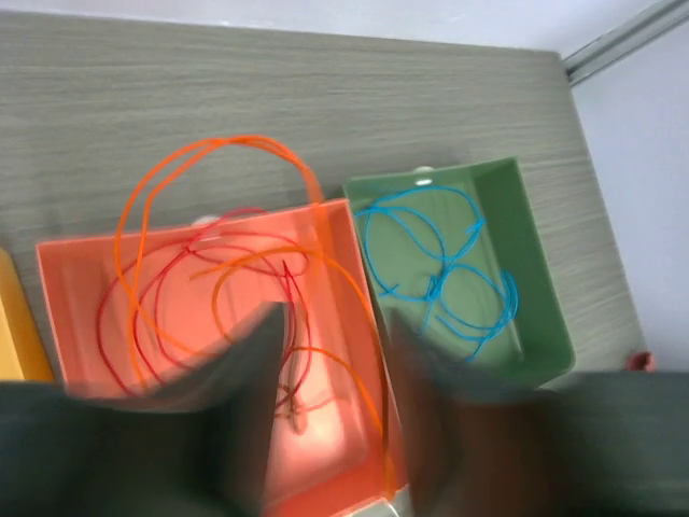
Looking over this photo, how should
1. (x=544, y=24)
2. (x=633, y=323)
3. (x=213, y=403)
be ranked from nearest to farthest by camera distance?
(x=213, y=403) → (x=544, y=24) → (x=633, y=323)

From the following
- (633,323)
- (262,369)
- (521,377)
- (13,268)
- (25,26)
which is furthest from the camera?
(633,323)

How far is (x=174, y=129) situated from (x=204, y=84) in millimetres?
46

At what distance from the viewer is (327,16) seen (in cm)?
36.7

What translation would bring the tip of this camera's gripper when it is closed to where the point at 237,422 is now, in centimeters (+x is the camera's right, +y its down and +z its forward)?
(-1.4, 0.8, -8.1)

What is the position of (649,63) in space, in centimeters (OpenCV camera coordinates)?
(36.6, -23.8, 50.2)

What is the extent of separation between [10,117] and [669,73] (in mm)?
644

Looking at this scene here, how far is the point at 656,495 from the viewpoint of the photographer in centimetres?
2.8

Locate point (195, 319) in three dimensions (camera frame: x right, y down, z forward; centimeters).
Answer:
(-10.5, 4.1, 29.4)

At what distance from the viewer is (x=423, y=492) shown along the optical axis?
74 millimetres

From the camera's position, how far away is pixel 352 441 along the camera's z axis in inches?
12.92

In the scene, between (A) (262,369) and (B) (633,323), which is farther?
(B) (633,323)

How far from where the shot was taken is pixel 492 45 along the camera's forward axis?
48.8 centimetres

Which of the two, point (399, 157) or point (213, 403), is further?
point (399, 157)

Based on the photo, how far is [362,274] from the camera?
0.961ft

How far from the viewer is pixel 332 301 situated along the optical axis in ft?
1.115

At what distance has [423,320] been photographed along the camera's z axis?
378 millimetres

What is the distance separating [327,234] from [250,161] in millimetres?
86

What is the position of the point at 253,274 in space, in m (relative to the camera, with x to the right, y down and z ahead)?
(-0.069, 0.010, 0.318)

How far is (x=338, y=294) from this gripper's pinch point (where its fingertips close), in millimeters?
182

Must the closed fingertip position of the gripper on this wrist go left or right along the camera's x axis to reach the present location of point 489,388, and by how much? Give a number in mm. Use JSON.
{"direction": "right", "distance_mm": 28}

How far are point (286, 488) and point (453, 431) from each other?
0.969 ft

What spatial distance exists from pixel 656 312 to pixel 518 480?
62.3cm

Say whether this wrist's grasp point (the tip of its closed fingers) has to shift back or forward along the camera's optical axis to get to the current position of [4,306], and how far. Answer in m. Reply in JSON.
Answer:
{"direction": "forward", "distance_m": 0.058}

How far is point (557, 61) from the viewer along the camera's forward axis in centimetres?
53.9

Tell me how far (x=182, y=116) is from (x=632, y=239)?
21.83 inches
